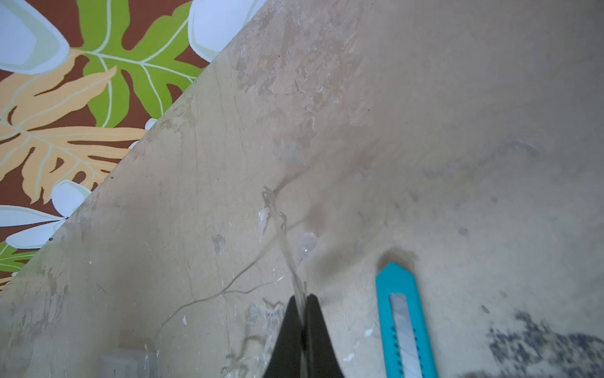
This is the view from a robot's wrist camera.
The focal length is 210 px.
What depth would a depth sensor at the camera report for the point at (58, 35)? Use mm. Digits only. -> 188
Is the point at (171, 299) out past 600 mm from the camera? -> No
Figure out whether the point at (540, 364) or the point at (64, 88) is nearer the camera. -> point at (540, 364)
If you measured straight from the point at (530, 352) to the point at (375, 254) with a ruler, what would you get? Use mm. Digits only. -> 85
